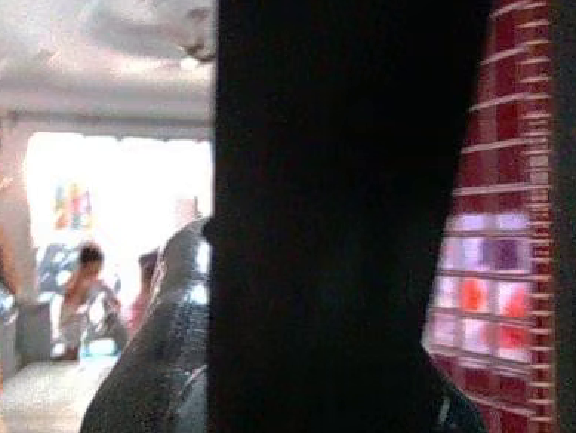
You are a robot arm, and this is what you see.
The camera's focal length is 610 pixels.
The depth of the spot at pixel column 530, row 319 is 0.718 m.
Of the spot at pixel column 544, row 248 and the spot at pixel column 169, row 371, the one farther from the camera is the spot at pixel column 544, row 248.
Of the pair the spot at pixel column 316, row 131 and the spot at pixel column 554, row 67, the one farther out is the spot at pixel column 554, row 67.
